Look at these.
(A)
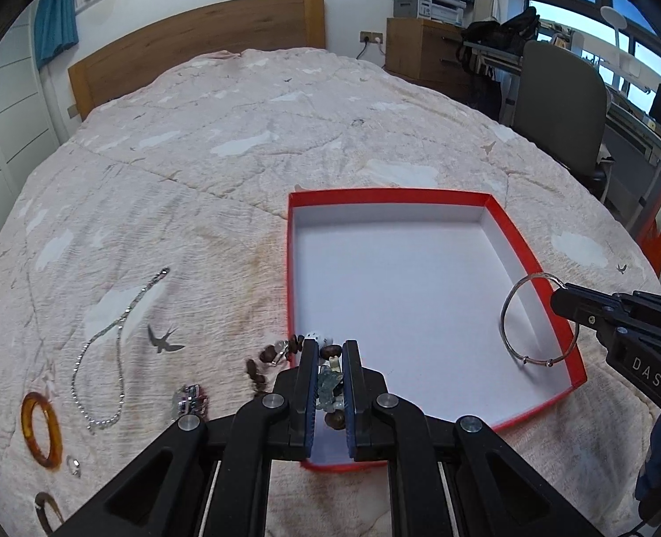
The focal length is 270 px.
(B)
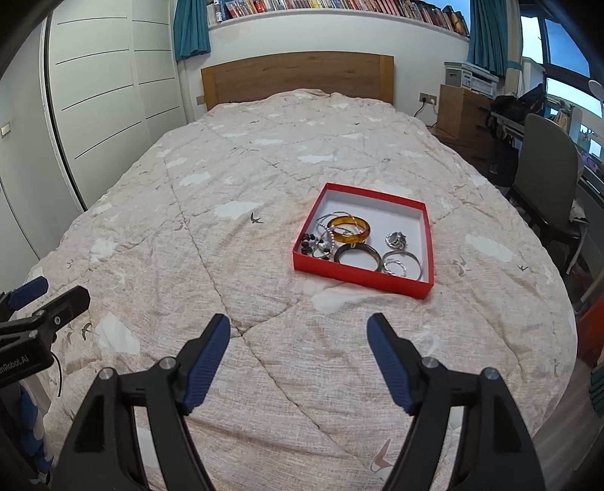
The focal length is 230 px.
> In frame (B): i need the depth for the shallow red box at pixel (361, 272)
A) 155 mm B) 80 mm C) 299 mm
C)
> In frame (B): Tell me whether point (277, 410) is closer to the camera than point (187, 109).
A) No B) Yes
B)
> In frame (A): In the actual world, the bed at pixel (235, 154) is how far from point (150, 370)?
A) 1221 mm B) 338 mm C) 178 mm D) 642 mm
B)
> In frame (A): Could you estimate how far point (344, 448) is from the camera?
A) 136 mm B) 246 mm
A)
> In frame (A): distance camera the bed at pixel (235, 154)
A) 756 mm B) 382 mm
B)
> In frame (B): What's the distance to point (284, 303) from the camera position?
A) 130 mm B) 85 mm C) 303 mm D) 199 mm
C)
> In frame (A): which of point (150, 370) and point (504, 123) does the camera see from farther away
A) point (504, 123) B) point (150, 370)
A)
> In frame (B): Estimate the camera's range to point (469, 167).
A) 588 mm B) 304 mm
A)
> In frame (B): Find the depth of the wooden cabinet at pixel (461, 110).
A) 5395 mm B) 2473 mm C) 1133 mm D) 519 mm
C)
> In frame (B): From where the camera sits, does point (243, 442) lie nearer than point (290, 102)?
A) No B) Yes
B)
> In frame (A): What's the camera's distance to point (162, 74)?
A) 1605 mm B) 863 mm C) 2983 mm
B)
